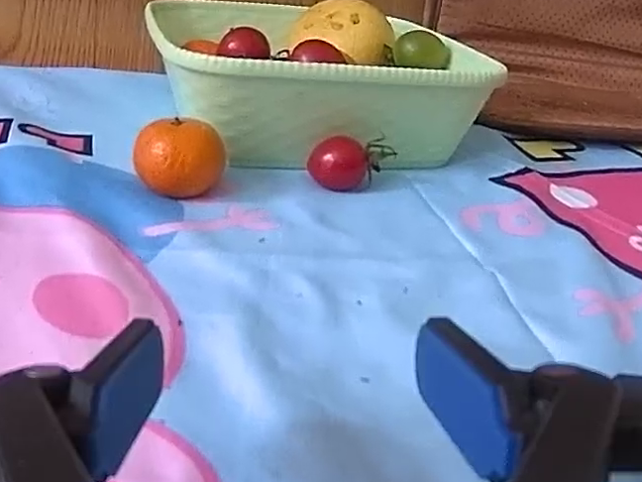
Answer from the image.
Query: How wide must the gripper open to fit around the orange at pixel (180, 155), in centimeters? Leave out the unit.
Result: 4
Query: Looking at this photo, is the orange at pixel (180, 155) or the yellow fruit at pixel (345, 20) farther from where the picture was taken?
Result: yellow fruit
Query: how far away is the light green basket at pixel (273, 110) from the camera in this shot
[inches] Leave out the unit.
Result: 13
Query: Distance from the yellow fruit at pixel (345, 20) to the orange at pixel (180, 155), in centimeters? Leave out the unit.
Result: 18
